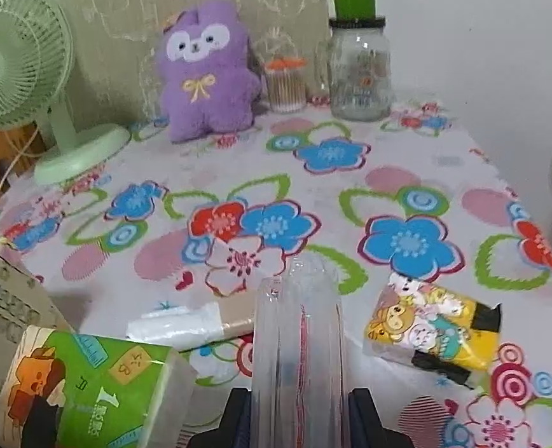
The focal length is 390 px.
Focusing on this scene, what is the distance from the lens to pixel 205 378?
215mm

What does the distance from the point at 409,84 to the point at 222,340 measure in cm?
53.9

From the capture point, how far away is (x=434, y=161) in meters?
0.393

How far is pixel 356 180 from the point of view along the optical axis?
0.373 meters

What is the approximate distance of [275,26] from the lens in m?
0.564

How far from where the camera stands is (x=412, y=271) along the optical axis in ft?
0.862

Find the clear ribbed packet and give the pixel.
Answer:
(302, 426)

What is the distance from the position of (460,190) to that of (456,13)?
376mm

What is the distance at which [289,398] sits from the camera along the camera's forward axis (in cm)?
10.5

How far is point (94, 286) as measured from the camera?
0.303 m

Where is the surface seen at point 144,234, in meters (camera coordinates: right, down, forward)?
(-0.123, 0.007, 0.353)

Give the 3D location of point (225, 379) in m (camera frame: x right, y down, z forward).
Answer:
(-0.030, 0.089, 0.213)

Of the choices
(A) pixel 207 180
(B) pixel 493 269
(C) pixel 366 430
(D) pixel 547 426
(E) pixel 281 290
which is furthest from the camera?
(A) pixel 207 180

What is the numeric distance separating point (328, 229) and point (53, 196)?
389 mm

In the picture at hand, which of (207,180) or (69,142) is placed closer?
(207,180)

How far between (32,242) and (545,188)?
0.885 metres

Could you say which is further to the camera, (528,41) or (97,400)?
(528,41)

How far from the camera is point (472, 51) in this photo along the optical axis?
0.549m
